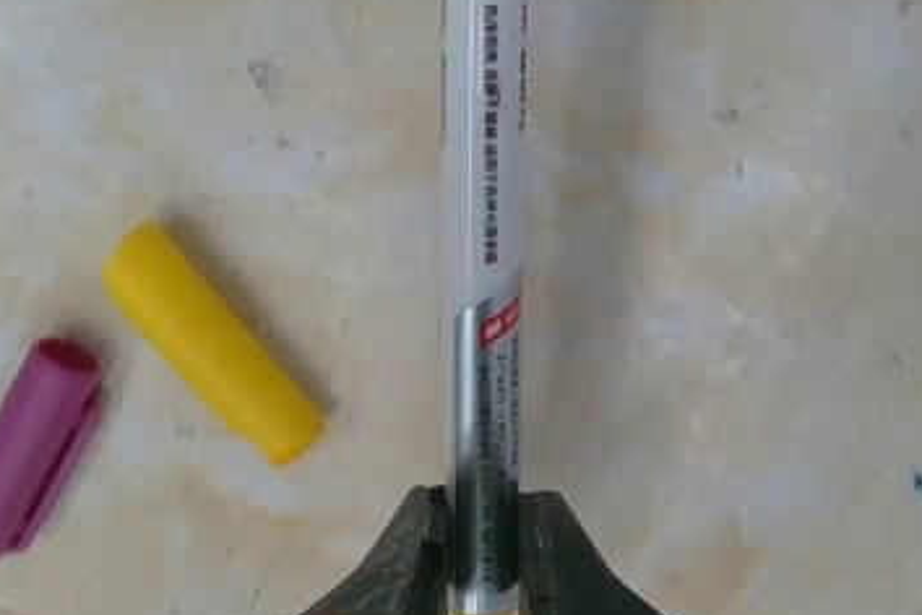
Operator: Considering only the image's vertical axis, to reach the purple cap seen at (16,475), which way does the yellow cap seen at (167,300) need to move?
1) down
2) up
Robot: 1)
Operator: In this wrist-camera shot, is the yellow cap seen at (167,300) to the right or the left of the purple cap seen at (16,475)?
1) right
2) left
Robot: 1)
